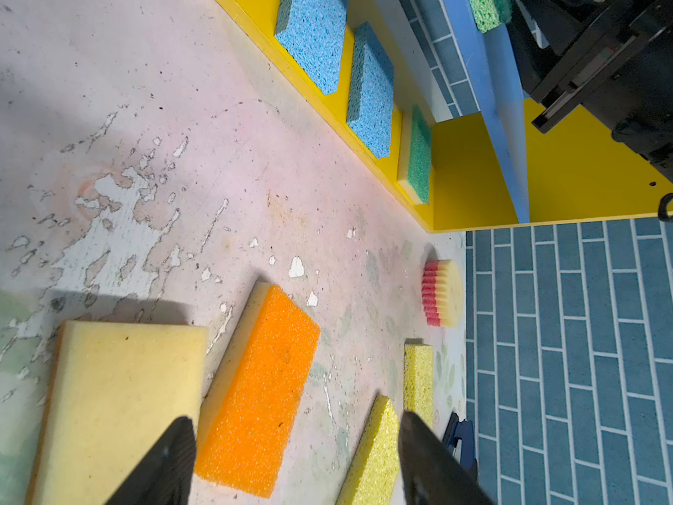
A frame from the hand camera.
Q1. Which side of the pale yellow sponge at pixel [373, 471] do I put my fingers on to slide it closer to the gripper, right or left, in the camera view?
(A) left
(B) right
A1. (B)

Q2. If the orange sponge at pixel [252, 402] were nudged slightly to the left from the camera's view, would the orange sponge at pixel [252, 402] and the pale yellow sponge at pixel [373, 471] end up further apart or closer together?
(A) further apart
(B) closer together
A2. (A)

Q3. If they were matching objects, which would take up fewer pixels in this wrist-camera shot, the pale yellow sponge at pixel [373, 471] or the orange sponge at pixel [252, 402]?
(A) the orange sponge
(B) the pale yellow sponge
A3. (B)

